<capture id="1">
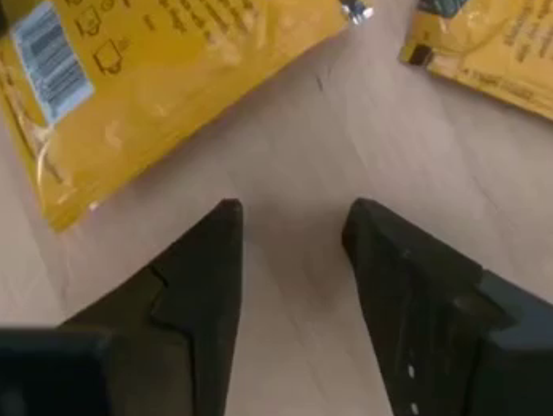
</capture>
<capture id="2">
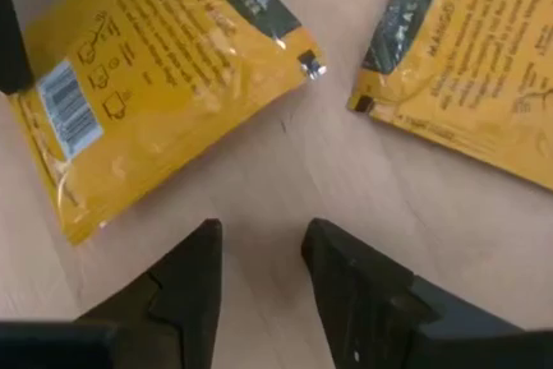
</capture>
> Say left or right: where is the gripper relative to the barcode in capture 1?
right
